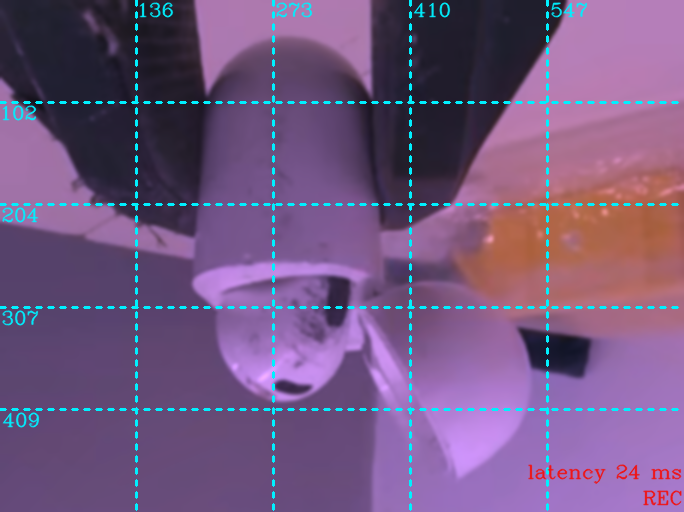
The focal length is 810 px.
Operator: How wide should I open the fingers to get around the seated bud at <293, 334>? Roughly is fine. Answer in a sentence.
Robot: It's about 13 millimeters across.
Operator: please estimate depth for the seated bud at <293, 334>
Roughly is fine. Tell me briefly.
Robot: Roughly 82 millimeters.
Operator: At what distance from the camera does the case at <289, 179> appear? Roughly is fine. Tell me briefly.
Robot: Looks like 81 millimeters.
